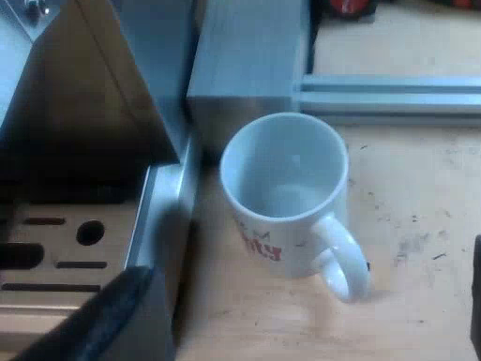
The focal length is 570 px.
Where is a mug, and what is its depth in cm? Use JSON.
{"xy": [281, 188], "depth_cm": 42.8}
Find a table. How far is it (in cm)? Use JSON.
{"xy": [450, 217], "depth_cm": 43.3}
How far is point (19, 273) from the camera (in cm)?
37.0
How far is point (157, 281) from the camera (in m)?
0.101
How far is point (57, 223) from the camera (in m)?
0.388
